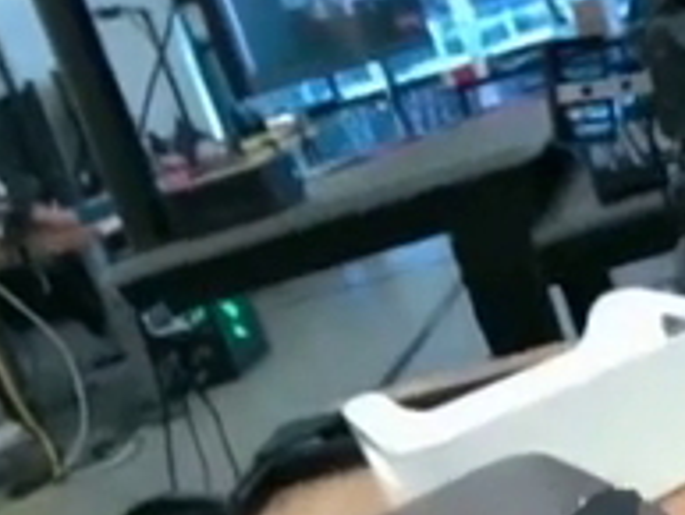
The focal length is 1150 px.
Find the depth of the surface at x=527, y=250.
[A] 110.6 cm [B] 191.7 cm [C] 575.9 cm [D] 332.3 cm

A

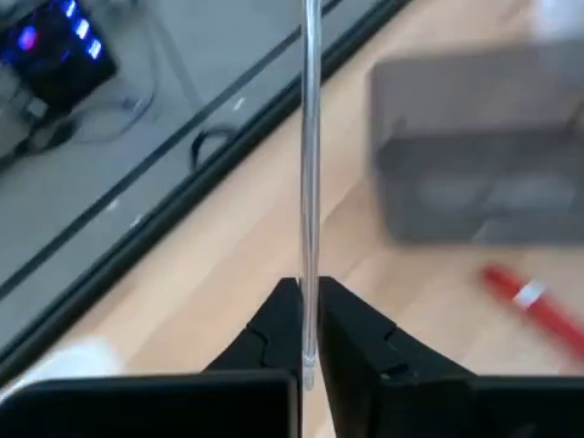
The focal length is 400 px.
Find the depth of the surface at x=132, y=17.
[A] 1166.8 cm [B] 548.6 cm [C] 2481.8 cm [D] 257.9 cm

D

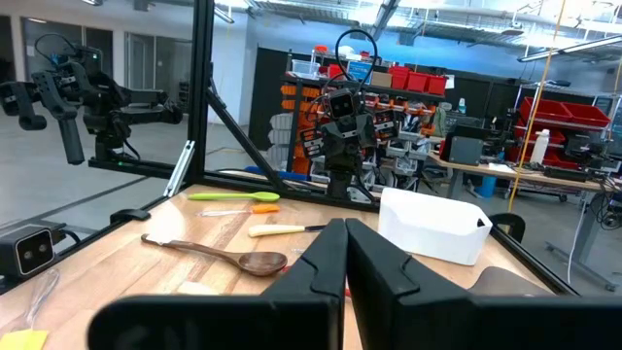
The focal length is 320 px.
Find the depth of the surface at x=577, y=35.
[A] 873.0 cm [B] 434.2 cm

B

